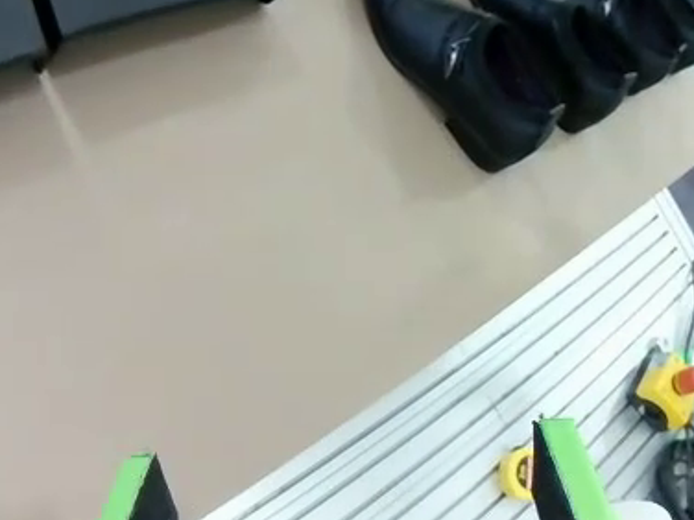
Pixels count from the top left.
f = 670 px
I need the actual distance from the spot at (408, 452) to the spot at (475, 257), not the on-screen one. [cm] roughly 22.0 cm
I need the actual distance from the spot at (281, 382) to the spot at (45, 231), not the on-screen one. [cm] roughly 21.1 cm
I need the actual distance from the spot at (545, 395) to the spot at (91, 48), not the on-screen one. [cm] roughly 62.9 cm
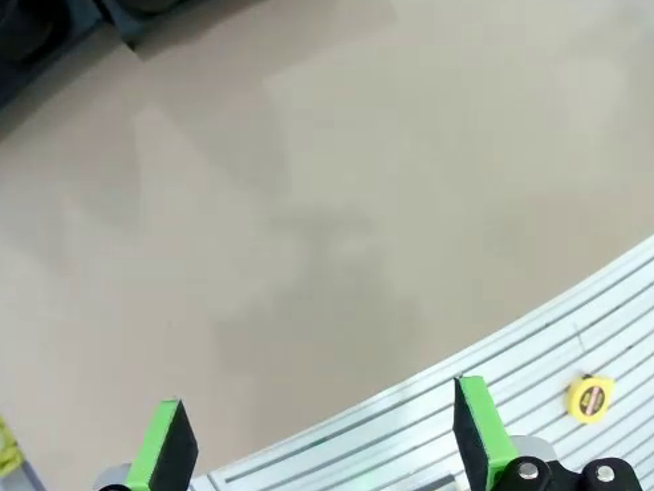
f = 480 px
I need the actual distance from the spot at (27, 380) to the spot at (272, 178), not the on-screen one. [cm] roughly 30.7 cm
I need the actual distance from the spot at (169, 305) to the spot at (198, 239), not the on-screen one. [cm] roughly 6.2 cm
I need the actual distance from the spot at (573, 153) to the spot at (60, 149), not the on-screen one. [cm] roughly 47.0 cm
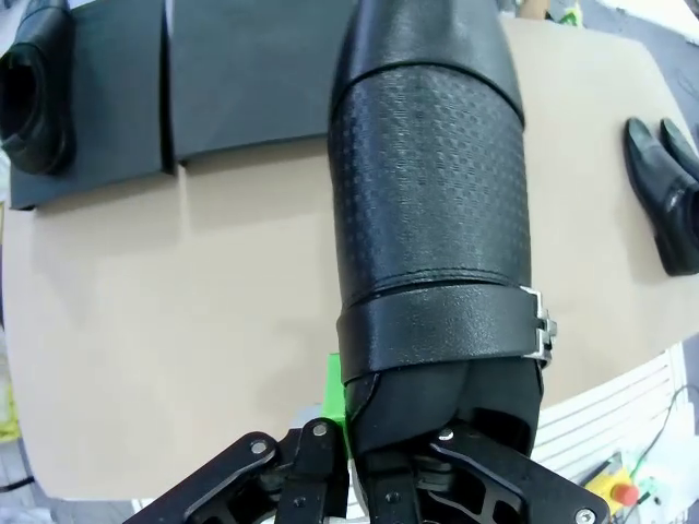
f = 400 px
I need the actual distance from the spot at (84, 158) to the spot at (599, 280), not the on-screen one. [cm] roughly 65.1 cm
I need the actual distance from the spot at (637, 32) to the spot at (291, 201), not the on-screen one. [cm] roughly 272.2 cm
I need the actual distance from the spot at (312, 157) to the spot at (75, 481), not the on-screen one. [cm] roughly 49.6 cm
